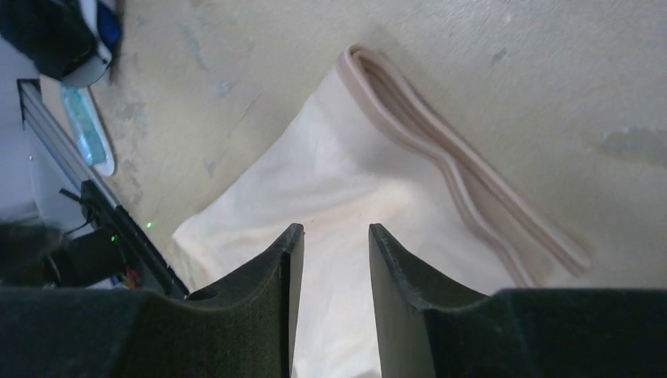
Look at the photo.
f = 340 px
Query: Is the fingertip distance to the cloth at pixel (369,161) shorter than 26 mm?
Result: no
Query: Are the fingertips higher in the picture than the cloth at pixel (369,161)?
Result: no
